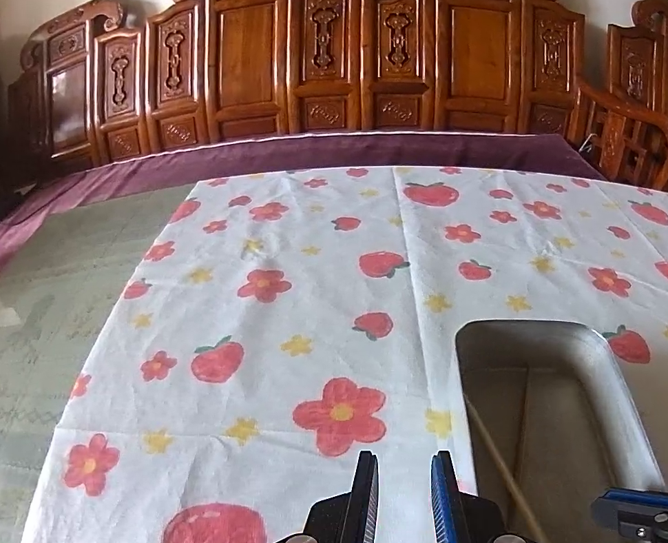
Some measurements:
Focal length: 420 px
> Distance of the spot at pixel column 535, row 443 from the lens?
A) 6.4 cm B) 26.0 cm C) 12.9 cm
B
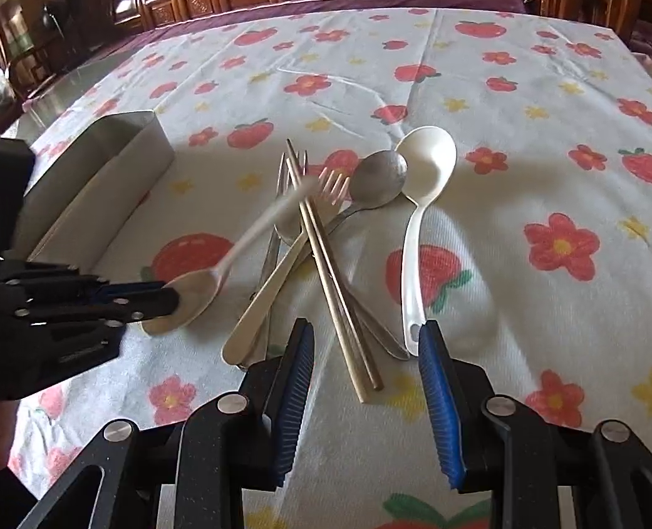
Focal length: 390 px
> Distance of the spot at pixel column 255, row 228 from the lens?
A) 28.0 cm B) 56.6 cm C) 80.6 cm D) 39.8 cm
A
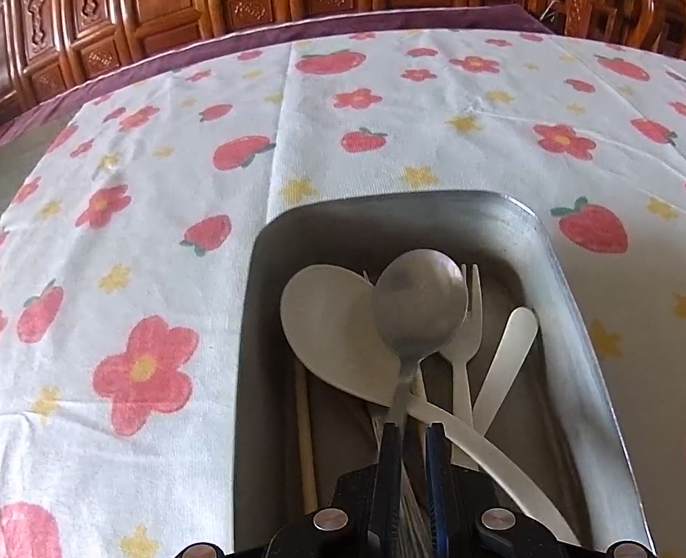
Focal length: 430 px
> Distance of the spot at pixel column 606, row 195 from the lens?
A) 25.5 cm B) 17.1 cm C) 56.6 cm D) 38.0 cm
A
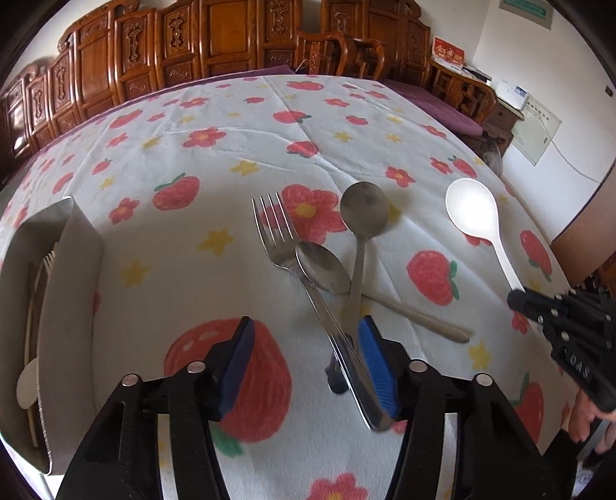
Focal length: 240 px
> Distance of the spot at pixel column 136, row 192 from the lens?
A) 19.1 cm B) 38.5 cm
A
